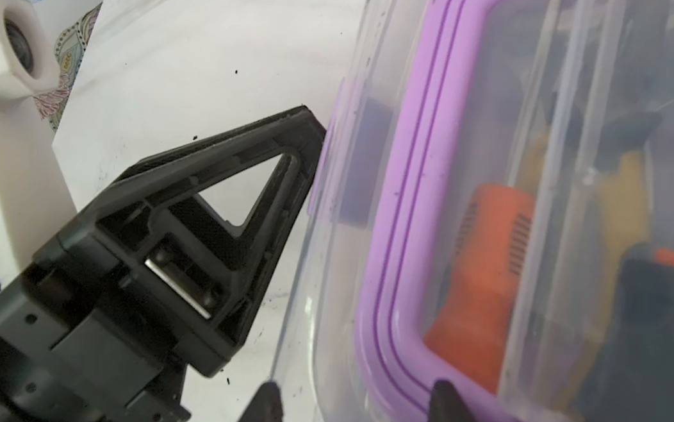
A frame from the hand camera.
**Question:** I'm checking: the spot at (156, 277) further than 90 millimetres from the camera?
**Answer:** yes

**Question:** Depth estimate for the spot at (257, 281), please. (Unit: millimeters)
**Answer:** about 159 millimetres

**Question:** distance the spot at (465, 15) and the spot at (391, 286)
(Unit: millimeters)
**Answer:** about 67 millimetres

**Question:** From the camera's point of view, is the spot at (298, 147) or the spot at (360, 295) farther away?
**Answer:** the spot at (298, 147)

**Question:** Please tell me the depth of the spot at (465, 15) as seen from the camera. (Unit: millimeters)
**Answer:** about 103 millimetres

**Question:** Which is further into the scene, the spot at (129, 419) or the spot at (391, 286)?
**Answer:** the spot at (129, 419)

**Question:** For the log: distance between the spot at (129, 419) and the spot at (298, 147)? (Unit: millimeters)
**Answer:** about 97 millimetres

